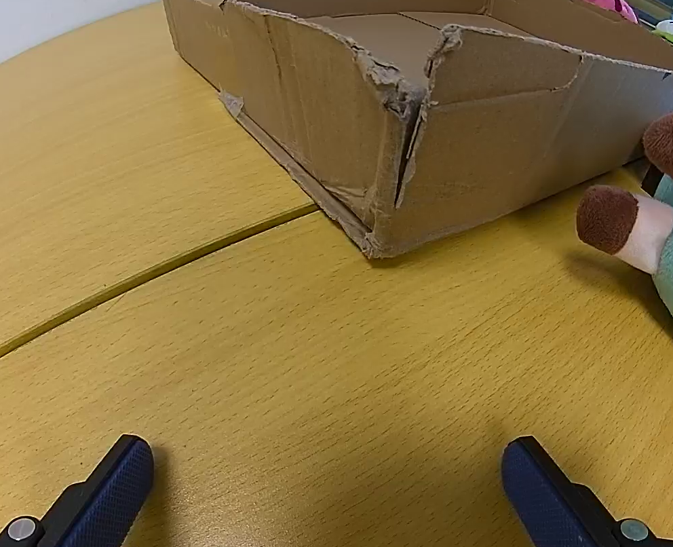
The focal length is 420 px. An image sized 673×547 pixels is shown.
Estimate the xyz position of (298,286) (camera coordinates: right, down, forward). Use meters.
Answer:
(-0.014, 0.005, 0.154)

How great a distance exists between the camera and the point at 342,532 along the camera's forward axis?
9.7 centimetres

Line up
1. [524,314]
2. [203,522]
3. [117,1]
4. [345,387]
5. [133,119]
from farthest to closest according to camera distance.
1. [117,1]
2. [133,119]
3. [524,314]
4. [345,387]
5. [203,522]

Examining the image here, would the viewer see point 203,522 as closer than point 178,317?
Yes

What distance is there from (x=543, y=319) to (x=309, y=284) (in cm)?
9.2

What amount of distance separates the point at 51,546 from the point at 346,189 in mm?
145

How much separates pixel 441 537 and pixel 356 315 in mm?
79

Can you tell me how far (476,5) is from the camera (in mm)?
436

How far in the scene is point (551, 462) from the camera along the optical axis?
0.283 feet

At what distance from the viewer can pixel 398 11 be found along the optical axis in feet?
1.338

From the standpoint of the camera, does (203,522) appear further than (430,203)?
No

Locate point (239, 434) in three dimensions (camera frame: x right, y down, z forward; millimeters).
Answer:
(-29, 47, 115)

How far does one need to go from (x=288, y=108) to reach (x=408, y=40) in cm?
24.7

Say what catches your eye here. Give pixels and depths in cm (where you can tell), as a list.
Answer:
- shallow cardboard box (471, 142)
- table (60, 313): 14.1 cm

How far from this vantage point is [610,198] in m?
0.138

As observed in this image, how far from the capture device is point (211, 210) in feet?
0.597

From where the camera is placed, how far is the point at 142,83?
0.299 metres

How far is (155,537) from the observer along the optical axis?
3.62 inches
